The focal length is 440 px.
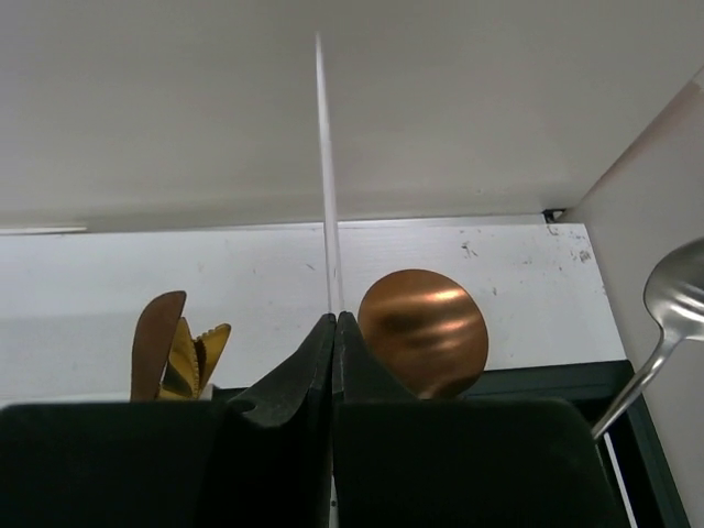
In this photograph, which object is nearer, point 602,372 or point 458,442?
point 458,442

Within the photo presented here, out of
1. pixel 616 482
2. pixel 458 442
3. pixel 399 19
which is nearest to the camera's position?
pixel 458 442

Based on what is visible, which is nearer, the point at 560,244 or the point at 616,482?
the point at 616,482

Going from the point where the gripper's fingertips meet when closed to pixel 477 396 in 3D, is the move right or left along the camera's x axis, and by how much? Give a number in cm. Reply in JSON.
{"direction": "right", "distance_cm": 5.8}

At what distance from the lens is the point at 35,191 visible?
32.1cm

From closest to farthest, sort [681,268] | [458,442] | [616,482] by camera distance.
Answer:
[458,442], [681,268], [616,482]

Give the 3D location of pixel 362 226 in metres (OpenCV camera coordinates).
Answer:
(0.007, -0.035, 0.374)

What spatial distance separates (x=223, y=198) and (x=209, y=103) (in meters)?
0.100

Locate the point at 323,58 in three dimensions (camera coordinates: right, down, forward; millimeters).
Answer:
(-16, -113, 235)

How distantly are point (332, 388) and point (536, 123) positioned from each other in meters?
0.272

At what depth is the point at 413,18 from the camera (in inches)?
8.53

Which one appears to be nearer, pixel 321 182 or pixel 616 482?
pixel 616 482

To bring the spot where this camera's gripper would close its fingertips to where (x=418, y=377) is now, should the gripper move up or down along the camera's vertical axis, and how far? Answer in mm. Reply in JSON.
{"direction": "down", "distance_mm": 22}

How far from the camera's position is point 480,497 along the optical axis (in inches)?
1.15

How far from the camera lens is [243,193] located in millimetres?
340

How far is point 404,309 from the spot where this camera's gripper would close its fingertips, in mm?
25

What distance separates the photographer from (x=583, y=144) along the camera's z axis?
31.6cm

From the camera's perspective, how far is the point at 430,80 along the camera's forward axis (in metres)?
0.253

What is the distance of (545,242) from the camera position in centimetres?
37.2

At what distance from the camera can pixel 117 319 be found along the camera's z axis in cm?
32.8

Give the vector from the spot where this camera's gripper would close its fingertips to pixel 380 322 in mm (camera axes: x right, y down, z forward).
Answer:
(15, 1, 12)

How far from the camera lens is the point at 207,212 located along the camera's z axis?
0.362 metres

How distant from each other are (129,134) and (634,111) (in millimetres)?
331

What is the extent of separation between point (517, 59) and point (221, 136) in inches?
7.32

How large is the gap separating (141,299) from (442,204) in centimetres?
25.8

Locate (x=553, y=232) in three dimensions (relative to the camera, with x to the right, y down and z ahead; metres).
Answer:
(0.174, -0.030, 0.377)

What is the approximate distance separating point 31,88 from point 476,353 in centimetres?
27.1
